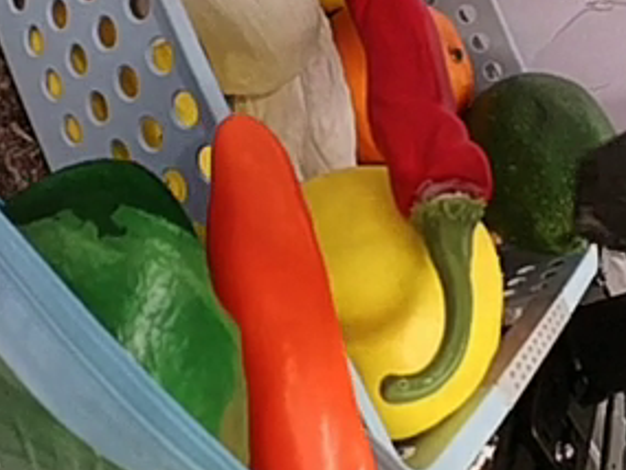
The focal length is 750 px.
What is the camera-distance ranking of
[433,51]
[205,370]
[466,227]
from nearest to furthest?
[205,370], [466,227], [433,51]

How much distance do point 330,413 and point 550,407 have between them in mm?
314

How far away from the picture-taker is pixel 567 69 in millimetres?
593

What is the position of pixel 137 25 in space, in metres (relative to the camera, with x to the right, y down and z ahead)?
(-0.044, -0.052, 0.180)

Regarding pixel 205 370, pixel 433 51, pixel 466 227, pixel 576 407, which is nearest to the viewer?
pixel 205 370

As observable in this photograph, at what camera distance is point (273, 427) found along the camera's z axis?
5.57 inches

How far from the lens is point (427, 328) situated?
0.18m

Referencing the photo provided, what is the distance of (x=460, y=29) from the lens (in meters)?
0.34

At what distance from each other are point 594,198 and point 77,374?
0.284 ft

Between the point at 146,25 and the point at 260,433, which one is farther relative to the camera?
the point at 146,25

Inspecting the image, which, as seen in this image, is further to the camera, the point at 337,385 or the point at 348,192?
the point at 348,192

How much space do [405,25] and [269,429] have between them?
11.6cm

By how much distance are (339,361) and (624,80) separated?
0.52 m

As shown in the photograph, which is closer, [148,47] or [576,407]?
[148,47]

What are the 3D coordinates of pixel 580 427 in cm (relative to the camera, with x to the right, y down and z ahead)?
(16.6, 12.1, 44.0)

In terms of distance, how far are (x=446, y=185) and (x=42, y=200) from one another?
9.2 centimetres

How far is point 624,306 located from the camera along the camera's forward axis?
43.1 cm

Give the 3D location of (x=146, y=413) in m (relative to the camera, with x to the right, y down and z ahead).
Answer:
(-0.026, 0.027, 0.113)

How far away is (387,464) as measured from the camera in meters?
0.16

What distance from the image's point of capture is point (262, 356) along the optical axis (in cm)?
14.3

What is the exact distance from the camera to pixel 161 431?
0.11m

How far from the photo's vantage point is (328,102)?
23.4 centimetres
